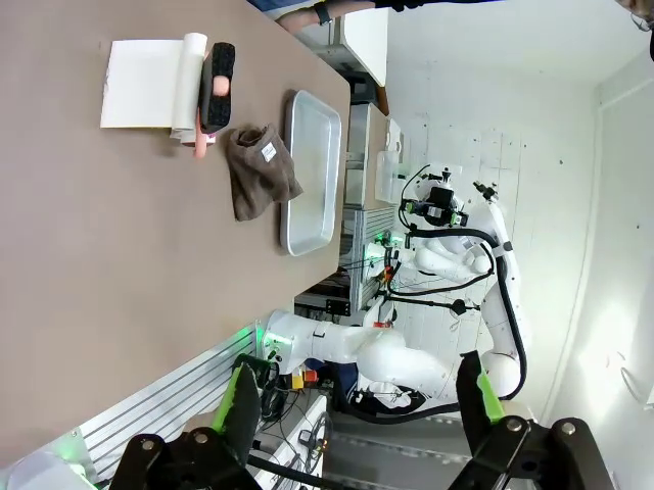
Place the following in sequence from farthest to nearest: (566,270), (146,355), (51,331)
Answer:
1. (566,270)
2. (146,355)
3. (51,331)

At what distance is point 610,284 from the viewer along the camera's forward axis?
2.66 meters

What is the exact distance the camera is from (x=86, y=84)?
0.30 meters

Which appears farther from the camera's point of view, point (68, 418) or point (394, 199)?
point (394, 199)

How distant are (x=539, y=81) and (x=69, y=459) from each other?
159.60 inches

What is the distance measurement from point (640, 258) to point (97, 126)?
335.3 cm

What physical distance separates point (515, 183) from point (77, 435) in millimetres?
3683

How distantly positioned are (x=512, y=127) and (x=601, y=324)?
6.726 feet

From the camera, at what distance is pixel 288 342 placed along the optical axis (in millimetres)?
1024

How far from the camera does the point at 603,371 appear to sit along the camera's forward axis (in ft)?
8.17

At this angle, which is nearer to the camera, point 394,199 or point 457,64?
point 394,199

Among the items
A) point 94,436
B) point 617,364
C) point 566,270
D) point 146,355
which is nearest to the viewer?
point 146,355

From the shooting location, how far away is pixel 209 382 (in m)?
0.82

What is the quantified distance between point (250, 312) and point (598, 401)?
3276 millimetres

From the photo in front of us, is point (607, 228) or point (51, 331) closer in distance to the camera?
point (51, 331)

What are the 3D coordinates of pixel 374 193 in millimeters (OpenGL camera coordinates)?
(283, 345, -2214)

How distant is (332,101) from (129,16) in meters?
0.69

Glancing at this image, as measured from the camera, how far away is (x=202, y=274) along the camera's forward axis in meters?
0.55

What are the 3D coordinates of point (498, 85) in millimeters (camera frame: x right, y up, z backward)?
(1656, 1607, -3103)

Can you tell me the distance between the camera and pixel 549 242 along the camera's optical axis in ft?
10.52

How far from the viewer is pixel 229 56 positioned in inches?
11.96

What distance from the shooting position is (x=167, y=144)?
442 mm

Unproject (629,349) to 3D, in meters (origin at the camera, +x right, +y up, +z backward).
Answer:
(2.411, -0.791, -2.182)
